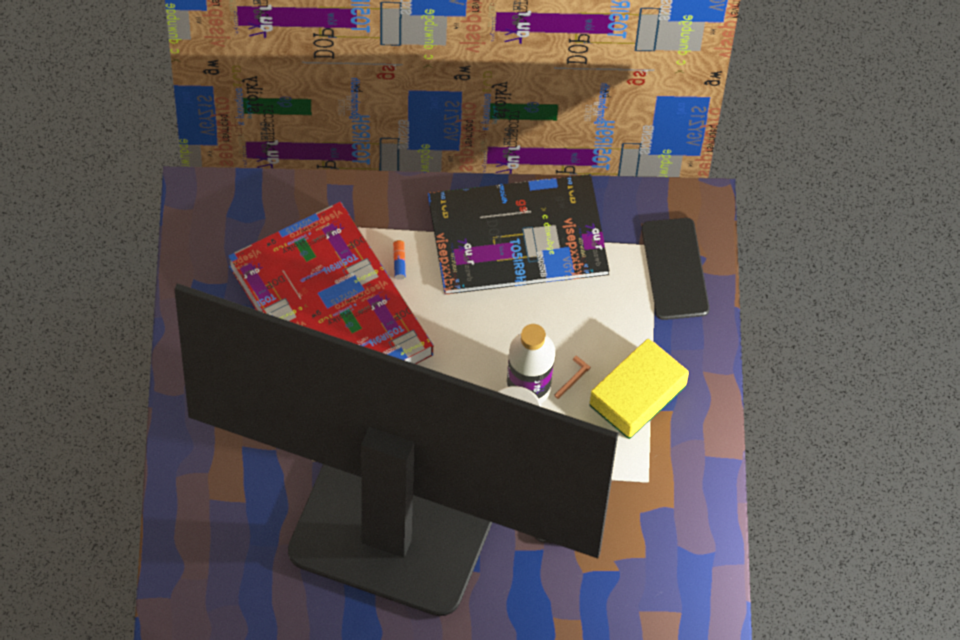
Q: Depth to the sponge at (638, 388), please.
A. 3.97 meters
B. 8.71 meters
C. 5.88 meters
A: A. 3.97 meters
Q: Checking: how far is the phone at (675, 268) from my camera right now?
A. 6.21 meters
B. 4.09 meters
C. 2.70 meters
D. 9.42 meters
A: B. 4.09 meters
Q: What's the z-distance of the hex key at (574, 378) from the camera?
A. 4.01 meters
B. 2.46 meters
C. 1.51 meters
D. 0.93 meters
A: A. 4.01 meters
Q: Checking: how far is the book at (330, 285) from the phone at (675, 268)?
A. 0.89 meters
B. 0.44 meters
A: B. 0.44 meters
